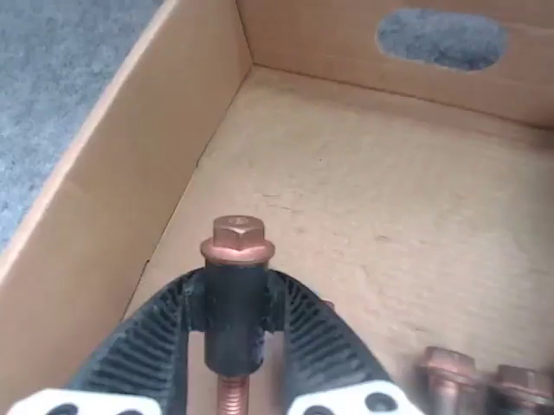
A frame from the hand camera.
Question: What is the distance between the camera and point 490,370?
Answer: About 150 millimetres.

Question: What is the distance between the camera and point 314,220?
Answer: About 186 millimetres.

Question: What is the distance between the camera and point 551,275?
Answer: About 160 millimetres.

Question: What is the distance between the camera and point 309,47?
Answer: About 207 millimetres.

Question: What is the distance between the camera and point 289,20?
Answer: About 197 millimetres.

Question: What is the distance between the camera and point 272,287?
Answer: About 115 millimetres.

